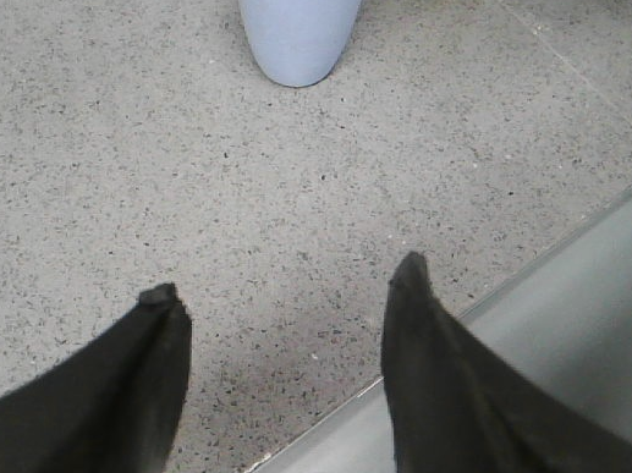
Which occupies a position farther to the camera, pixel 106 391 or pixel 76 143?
pixel 76 143

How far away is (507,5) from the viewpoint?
0.429m

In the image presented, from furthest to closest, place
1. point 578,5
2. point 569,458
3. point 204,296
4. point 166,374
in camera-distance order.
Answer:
point 578,5, point 204,296, point 166,374, point 569,458

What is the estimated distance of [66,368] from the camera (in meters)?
0.084

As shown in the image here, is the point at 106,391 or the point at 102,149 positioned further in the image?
the point at 102,149

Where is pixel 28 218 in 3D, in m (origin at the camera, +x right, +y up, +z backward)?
(-0.166, 0.011, -0.344)

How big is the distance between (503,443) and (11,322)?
0.307m

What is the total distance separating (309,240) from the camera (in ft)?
1.147

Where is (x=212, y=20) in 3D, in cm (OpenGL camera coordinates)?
(-7.2, 15.1, -40.8)

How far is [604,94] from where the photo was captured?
1.325 feet

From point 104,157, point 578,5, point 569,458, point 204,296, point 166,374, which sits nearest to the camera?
point 569,458

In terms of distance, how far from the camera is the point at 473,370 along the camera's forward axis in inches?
3.48

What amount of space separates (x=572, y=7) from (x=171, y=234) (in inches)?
12.88

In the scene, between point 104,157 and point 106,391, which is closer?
point 106,391

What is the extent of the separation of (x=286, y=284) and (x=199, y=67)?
0.161 metres

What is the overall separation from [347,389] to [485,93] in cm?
21.4

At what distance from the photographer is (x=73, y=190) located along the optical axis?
35.3cm

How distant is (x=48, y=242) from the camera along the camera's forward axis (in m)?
0.339

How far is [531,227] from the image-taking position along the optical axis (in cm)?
36.2

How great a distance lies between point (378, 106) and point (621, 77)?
0.170 m

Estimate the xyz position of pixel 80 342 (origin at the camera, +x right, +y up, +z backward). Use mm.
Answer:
(-124, -56, -319)

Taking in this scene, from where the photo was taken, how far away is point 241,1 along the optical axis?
0.329 meters

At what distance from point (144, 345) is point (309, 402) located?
0.234 meters
